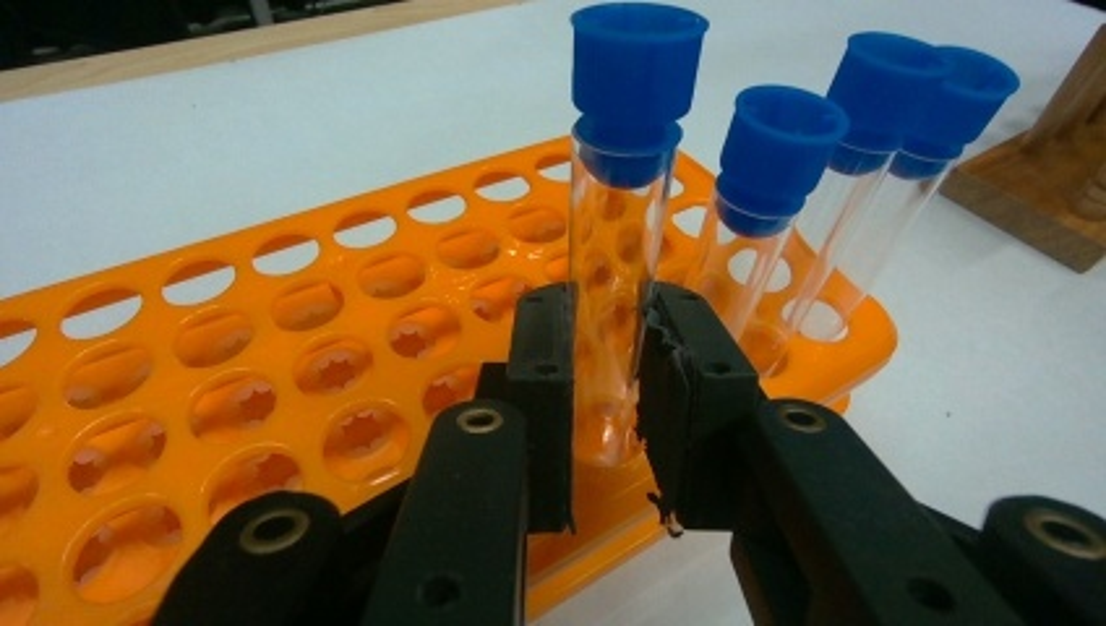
Input: Is the orange rack @ (241,369) at a smaller or larger distance from the camera than the test tube @ (635,40)? Say closer or farther.
Options: farther | closer
Output: farther
Input: Measured from the camera, is the orange rack @ (241,369) closer or farther than the blue cap @ (789,126)?
Options: farther | closer
Output: farther
Input: Which direction, right or left, gets the test tube @ (635,40) over to the orange rack @ (241,369)?
Options: right | left
Output: left
Input: Going by the image alone, is the blue cap @ (789,126) on the right or the left of the orange rack @ (241,369)?
Options: left | right
Output: right
